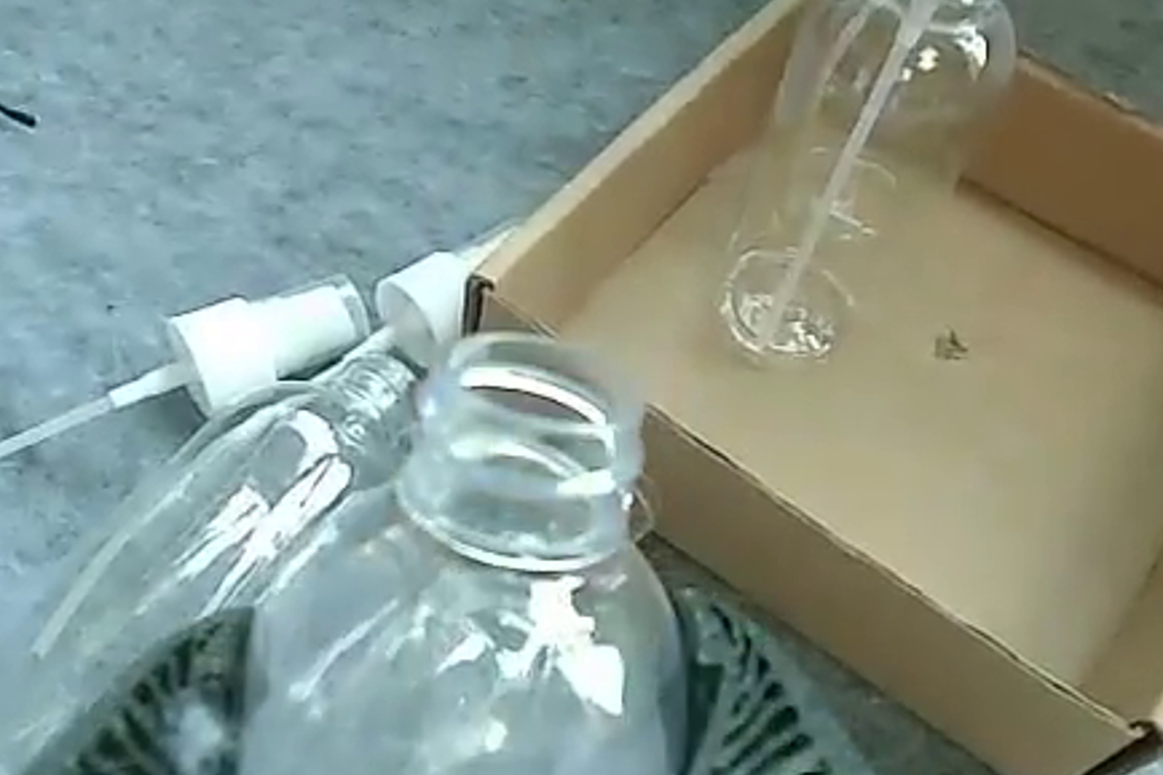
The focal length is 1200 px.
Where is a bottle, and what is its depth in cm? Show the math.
Pixel: (896, 73)
Edges: (817, 0), (997, 95)
Size in the image = √((997 - 817)² + (95 - 0)²) = 204 px
True size ≈ 3.9 cm
Distance = focal length × true size / size in the image = 1200 × 3.9 / 204 = 22.9 cm
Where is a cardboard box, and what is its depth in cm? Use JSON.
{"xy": [1027, 529], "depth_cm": 27.0}
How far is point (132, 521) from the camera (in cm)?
25.4
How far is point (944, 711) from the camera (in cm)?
23.4
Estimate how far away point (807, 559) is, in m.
0.229
